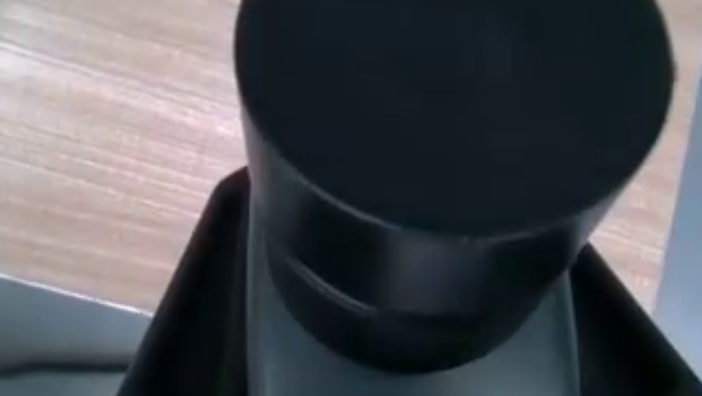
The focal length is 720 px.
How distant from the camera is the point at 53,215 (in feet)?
1.40

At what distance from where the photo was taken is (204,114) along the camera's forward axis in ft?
1.47

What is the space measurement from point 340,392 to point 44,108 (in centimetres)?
40.6

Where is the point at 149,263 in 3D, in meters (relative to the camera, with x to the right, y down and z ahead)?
(-0.124, 0.040, 0.432)

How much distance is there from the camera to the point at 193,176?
443 millimetres

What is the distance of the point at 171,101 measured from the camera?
0.45 meters

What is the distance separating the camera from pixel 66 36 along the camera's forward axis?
438 millimetres

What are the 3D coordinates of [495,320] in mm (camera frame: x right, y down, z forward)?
(13, 11, 67)

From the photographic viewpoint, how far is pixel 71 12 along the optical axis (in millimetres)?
440

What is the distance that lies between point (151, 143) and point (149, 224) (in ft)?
0.17

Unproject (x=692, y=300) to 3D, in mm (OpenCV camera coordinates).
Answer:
(604, 184, 1295)

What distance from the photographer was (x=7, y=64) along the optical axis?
429 millimetres

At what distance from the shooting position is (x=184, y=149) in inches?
17.47

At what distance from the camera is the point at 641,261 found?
48.4cm

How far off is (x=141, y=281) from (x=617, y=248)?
1.008ft
